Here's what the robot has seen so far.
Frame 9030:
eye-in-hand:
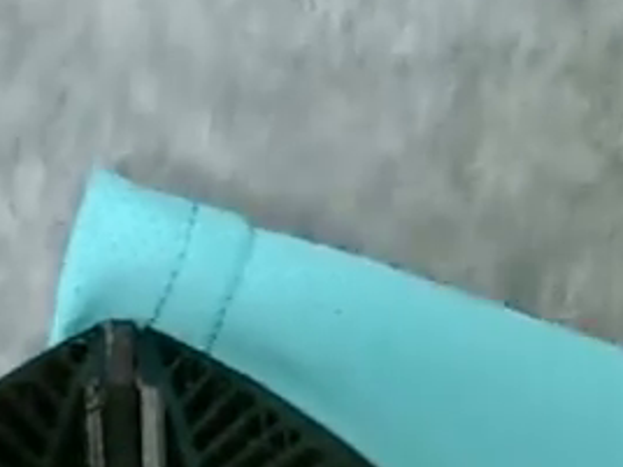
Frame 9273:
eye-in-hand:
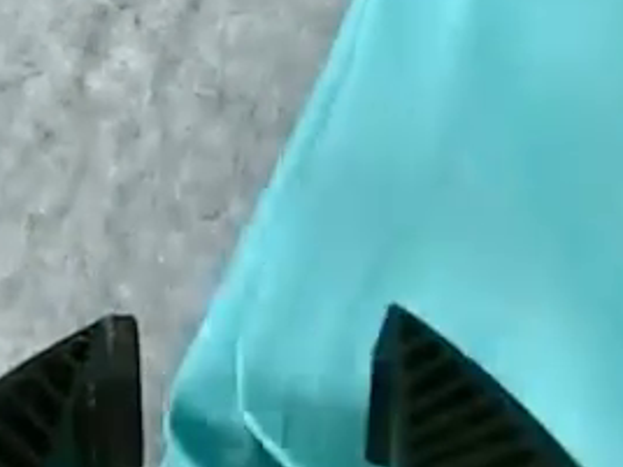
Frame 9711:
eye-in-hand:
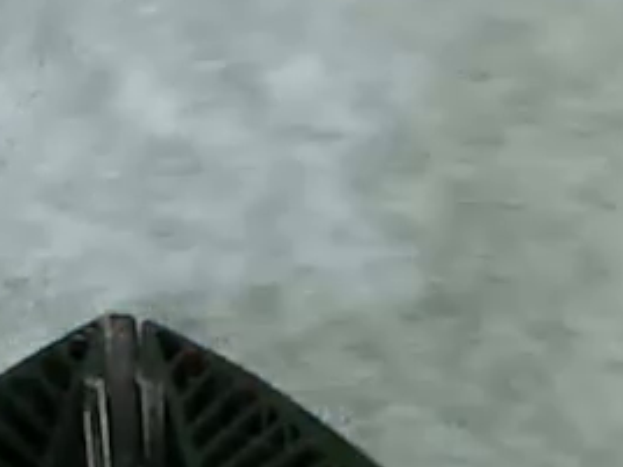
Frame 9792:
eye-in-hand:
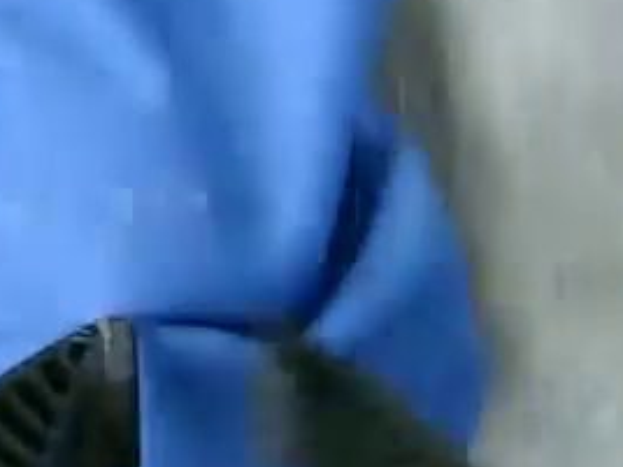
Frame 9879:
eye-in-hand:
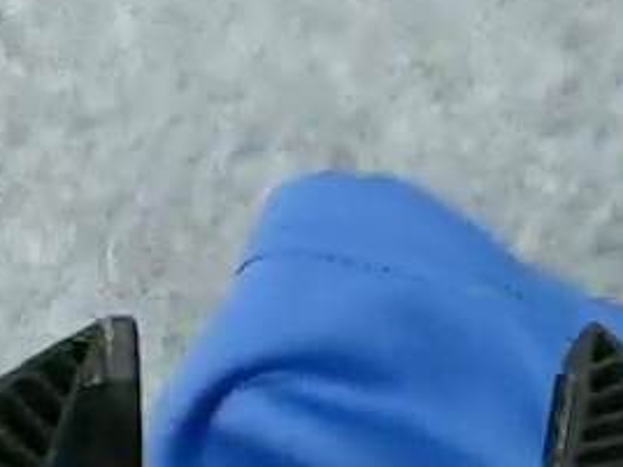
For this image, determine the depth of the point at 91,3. 23.0 centimetres.
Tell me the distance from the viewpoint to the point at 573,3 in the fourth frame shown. 22.5 centimetres.
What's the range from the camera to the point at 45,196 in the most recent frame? 22.1 centimetres.
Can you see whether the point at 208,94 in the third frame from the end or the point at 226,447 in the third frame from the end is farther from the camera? The point at 208,94 in the third frame from the end.
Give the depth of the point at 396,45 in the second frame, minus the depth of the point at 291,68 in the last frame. -6.1 centimetres.
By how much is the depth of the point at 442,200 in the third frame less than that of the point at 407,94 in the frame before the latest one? 6.7 centimetres.
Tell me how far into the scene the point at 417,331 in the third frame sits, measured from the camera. 15.6 centimetres.
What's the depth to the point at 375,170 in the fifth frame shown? 22.5 centimetres.
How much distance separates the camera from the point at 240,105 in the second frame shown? 16.8 centimetres.
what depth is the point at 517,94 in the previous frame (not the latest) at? 22.5 centimetres.
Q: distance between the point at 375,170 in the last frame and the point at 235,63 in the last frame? 3.8 centimetres.
